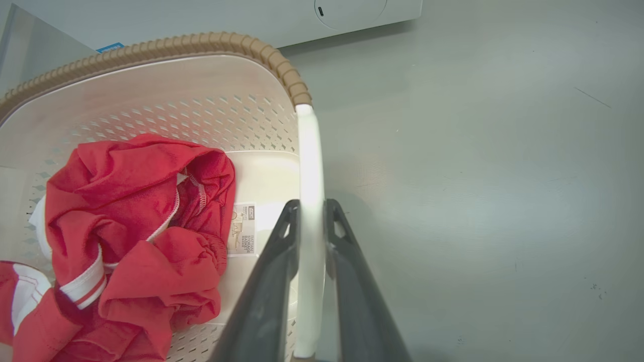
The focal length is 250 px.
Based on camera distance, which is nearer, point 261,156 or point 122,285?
point 122,285

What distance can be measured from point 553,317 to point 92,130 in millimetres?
498

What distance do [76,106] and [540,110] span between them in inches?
19.12

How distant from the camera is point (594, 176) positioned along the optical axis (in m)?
0.279

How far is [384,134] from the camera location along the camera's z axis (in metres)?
0.266

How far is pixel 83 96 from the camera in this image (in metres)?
0.206

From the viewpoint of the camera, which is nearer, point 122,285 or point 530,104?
point 122,285

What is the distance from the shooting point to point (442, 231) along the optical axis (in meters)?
0.270

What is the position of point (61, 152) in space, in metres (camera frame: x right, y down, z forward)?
(-0.252, -0.045, 0.228)

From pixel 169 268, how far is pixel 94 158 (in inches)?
4.62

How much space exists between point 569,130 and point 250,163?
15.02 inches

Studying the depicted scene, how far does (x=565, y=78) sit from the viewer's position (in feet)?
1.019

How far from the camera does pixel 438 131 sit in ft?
0.882

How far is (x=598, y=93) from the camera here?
30.1 centimetres

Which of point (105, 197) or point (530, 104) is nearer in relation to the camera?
point (105, 197)

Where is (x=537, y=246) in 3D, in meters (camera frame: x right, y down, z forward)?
(0.232, 0.051, 0.262)

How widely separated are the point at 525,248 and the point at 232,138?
1.097ft

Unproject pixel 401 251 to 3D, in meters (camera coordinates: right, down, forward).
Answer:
(0.084, 0.055, 0.266)

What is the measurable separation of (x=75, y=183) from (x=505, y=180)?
1.354 ft

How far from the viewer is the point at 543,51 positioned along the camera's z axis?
0.314 metres

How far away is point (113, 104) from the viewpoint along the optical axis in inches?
8.48
